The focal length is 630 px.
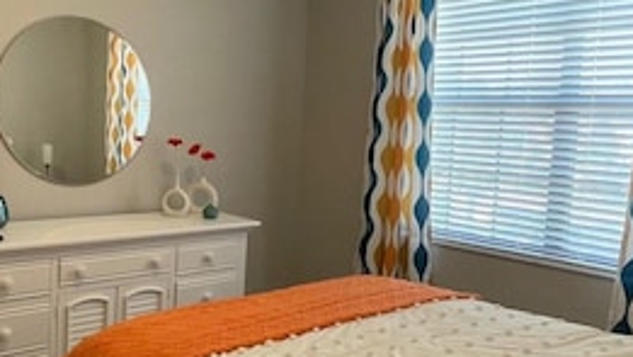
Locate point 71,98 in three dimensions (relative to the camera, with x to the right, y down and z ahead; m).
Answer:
(-1.19, -0.39, 2.91)

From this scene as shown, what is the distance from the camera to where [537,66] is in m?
3.14

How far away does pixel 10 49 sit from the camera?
2.67 meters

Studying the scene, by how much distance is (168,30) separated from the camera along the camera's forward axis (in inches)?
130

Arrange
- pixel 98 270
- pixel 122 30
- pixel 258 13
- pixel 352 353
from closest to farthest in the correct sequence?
pixel 352 353, pixel 98 270, pixel 122 30, pixel 258 13

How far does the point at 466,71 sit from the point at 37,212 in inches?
88.2

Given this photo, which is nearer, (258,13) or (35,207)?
(35,207)

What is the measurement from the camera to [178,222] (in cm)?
306

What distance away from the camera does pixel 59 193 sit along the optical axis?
2.90 m

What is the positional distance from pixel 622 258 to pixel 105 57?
2.47 meters

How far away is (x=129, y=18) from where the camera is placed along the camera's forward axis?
10.2 ft

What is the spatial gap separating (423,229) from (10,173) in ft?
6.81

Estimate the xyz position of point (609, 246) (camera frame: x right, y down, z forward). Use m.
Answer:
(1.23, 0.29, 2.95)

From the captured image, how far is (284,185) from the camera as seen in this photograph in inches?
158

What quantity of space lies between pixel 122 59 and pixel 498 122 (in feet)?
6.22

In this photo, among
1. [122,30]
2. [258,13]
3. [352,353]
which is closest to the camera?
[352,353]

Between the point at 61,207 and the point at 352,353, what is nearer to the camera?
the point at 352,353

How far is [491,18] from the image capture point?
3279 millimetres

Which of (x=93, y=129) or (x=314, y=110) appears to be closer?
(x=93, y=129)

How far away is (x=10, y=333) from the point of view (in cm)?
232

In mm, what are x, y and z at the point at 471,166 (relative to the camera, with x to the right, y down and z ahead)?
(752, -63, 3372)

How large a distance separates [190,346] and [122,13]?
207 cm

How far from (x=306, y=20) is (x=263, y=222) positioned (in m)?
1.29
